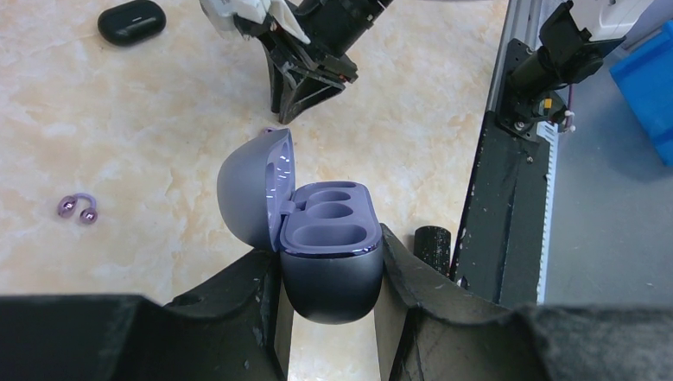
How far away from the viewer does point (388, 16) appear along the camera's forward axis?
0.542 meters

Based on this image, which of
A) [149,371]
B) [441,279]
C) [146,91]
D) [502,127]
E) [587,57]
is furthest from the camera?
[502,127]

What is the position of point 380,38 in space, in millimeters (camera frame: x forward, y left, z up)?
(521, -62, 214)

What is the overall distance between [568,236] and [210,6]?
1.700 feet

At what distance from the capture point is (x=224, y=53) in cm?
41.8

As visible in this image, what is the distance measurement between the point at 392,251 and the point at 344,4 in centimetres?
25.2

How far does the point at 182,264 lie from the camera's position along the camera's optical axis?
12.94 inches

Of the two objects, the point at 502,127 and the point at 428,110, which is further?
the point at 502,127

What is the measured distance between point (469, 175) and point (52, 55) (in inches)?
18.99

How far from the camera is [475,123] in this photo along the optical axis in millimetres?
531

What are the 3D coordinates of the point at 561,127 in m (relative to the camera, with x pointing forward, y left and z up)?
(0.595, -0.359, 0.101)

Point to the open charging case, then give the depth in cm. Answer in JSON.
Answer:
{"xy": [328, 253], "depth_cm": 8.7}

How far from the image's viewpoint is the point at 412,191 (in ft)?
1.473

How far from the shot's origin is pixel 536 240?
1.602 feet

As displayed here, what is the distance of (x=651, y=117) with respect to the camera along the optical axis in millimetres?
662

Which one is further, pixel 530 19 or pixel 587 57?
pixel 530 19

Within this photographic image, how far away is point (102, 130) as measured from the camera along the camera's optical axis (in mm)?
342

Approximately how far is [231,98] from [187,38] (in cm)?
8.6
